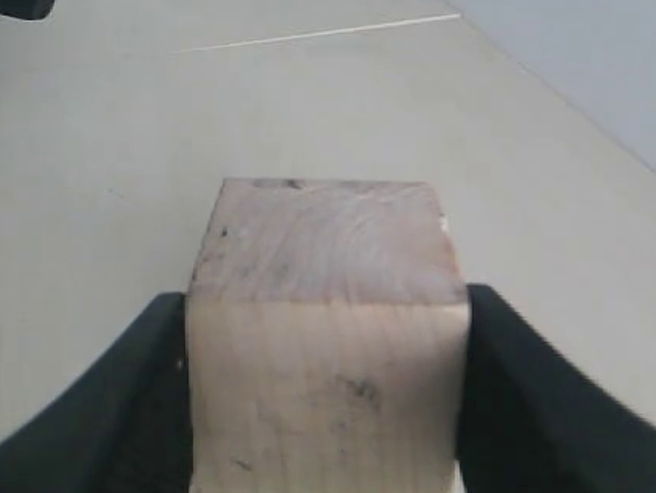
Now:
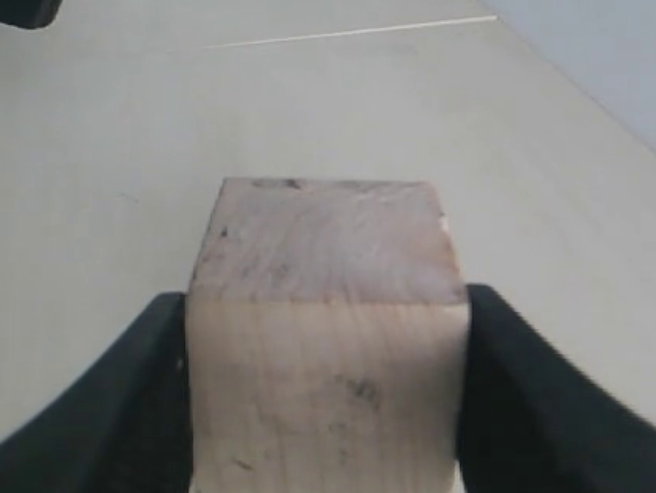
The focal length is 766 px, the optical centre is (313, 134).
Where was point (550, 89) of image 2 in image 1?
[511, 80]
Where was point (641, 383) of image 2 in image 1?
[594, 338]
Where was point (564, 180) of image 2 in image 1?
[524, 161]
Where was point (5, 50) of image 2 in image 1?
out of view
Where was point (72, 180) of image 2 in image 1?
[59, 179]
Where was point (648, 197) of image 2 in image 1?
[602, 174]
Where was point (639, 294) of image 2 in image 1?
[593, 260]
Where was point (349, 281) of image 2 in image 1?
moved
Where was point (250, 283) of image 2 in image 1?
moved
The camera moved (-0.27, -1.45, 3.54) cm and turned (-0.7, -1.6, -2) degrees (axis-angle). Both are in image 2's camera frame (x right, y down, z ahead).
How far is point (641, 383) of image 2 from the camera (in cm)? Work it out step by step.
Same point in image 1: (594, 338)
Lens distortion: small
Corrected for the turn = (594, 338) rotated by (0.7, 1.6, 2) degrees = (610, 340)
Parallax in y = 340 - 383 = -43 px
Pixels from centre = 340 - 134 = 206 px
Depth = (focal length * move down - pixels from centre * move ahead) / parallax = (766 * (-1.45) - 206 * 3.54) / (-43) = (-1110.7 - 729.24) / (-43) = -1839.94 / (-43) = 42.8 cm
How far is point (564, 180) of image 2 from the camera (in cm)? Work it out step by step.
Same point in image 1: (524, 161)
Lens distortion: small
Corrected for the turn = (524, 161) rotated by (0.7, 1.6, 2) degrees = (546, 160)
Parallax in y = 160 - 180 = -20 px
Pixels from centre = 160 - 134 = 26 px
Depth = (focal length * move down - pixels from centre * move ahead) / parallax = (766 * (-1.45) - 26 * 3.54) / (-20) = (-1110.7 - 92.04) / (-20) = -1202.74 / (-20) = 60.1 cm
